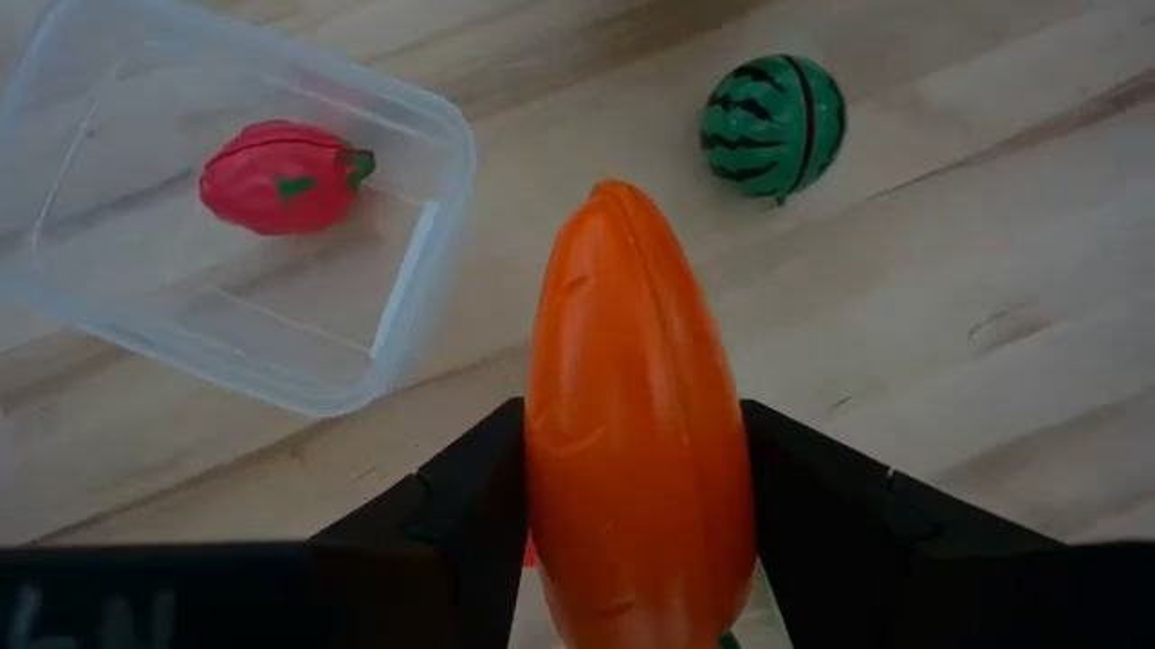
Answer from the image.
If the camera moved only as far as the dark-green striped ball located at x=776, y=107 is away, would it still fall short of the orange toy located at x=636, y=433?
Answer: no
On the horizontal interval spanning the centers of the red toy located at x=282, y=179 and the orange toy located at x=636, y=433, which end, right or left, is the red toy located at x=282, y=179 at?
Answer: left
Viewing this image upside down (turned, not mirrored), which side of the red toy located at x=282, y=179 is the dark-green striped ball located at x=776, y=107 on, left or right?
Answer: left
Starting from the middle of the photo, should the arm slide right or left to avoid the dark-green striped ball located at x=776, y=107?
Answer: left
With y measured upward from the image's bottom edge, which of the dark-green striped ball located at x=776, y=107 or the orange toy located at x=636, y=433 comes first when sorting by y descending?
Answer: the dark-green striped ball
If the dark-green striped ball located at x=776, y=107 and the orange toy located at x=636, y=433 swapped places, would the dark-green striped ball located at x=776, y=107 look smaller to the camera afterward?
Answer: no
